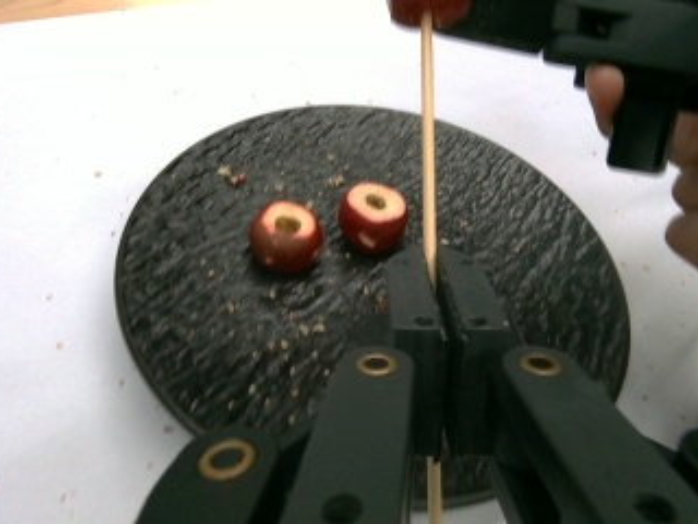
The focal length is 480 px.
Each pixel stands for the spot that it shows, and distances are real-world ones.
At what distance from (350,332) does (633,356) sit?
12.9 cm

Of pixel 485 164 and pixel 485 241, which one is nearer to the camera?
pixel 485 241

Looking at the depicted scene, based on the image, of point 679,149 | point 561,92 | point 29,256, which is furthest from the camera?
point 561,92

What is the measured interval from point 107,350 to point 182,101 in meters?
0.17

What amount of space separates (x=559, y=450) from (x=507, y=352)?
0.82 inches

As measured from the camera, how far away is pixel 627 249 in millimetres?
251

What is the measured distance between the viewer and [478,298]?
0.275 feet

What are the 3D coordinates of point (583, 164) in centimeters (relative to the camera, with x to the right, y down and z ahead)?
(15.5, -6.4, 30.1)

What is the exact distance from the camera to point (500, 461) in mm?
74

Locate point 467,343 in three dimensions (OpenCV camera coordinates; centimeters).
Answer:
(1.9, 1.3, 7.4)

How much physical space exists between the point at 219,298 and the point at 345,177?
0.10 meters

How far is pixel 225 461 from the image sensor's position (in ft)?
0.19

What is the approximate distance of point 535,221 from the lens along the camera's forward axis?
23.1 centimetres

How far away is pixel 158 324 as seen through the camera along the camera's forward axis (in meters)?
0.17

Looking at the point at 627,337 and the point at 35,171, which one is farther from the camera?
the point at 35,171

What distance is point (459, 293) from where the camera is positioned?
0.09m

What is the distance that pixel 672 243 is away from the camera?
0.14 m

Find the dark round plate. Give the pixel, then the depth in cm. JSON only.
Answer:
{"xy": [188, 328], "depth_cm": 16.9}

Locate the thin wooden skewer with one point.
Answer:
[426,140]
